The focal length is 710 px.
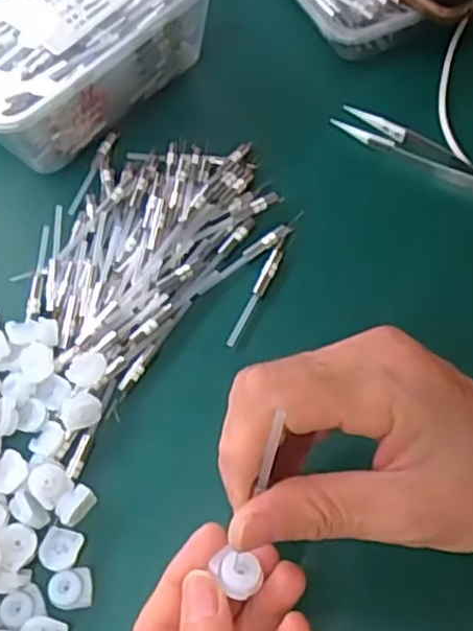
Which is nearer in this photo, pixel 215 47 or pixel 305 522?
pixel 305 522

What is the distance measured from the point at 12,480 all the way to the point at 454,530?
0.20 meters

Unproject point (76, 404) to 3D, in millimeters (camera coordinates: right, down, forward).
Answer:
(-75, 42, 331)

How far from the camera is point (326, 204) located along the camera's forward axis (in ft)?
1.31

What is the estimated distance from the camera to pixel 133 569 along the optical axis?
312mm

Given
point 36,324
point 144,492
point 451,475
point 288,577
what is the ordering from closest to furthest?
point 451,475 → point 288,577 → point 144,492 → point 36,324

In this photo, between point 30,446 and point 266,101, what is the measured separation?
252 mm

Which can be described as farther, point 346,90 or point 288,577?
point 346,90

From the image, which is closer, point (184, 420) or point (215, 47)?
point (184, 420)

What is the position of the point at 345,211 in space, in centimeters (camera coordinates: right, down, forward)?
(6.0, -5.8, 40.0)

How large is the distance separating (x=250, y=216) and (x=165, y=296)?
0.07m

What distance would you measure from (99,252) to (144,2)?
0.15 meters

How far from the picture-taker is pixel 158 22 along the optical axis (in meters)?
0.39

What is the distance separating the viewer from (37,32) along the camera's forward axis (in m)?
0.40

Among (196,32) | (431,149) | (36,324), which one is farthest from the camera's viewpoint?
(196,32)

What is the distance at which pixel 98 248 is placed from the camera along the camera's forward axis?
38.0 centimetres

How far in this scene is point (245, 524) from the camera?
8.54 inches

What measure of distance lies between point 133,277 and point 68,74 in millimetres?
116

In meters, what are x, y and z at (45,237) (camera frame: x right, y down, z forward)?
(-0.104, -0.042, 0.388)

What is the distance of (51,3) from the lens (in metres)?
0.41

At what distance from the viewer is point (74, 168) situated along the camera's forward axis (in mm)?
422

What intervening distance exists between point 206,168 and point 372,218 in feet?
0.32

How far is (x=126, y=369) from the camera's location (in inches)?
13.77
